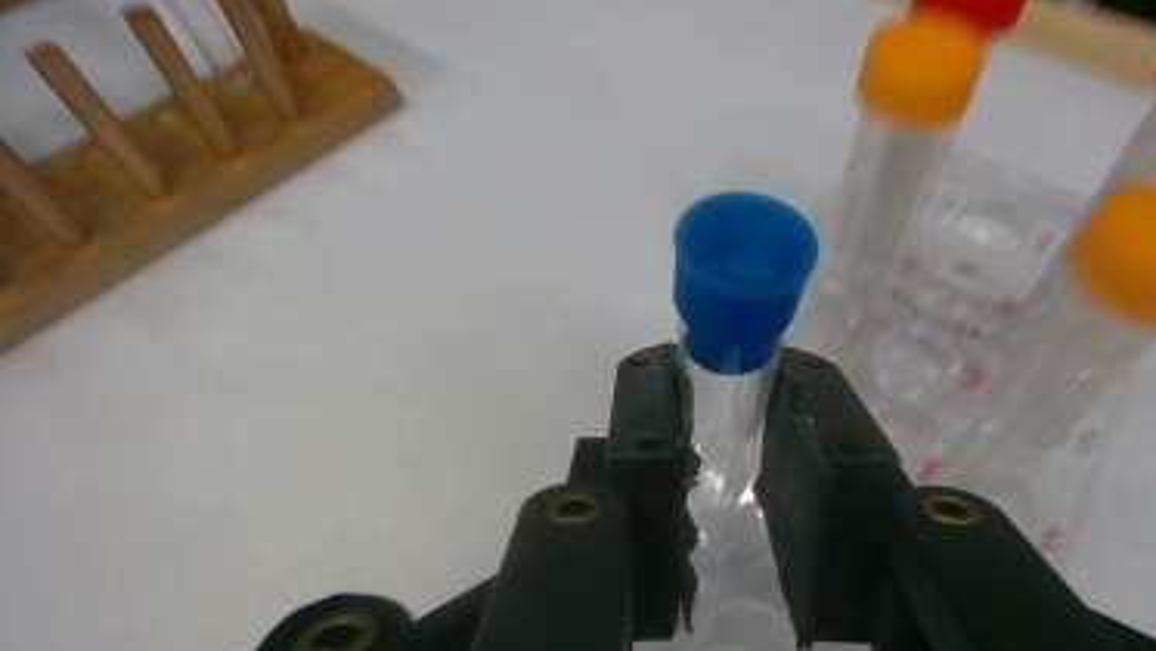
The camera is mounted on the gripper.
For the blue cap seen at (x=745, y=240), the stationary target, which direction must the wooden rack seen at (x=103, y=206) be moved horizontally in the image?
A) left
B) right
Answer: B) right
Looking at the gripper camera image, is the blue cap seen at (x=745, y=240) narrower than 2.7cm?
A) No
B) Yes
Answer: B) Yes
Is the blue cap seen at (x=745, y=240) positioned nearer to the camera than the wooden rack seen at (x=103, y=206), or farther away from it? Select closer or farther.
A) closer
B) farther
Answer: A) closer
